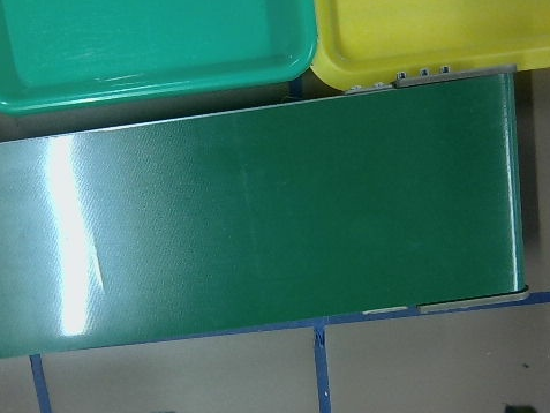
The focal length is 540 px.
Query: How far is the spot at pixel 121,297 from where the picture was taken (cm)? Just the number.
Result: 37.7
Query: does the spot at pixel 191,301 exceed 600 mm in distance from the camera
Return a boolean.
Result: false
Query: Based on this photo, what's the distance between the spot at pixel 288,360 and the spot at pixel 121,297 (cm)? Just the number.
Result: 15.9
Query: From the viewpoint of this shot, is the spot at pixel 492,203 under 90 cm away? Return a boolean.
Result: true
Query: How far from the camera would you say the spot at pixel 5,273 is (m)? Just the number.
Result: 0.377
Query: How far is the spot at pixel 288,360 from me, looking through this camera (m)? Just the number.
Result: 0.457
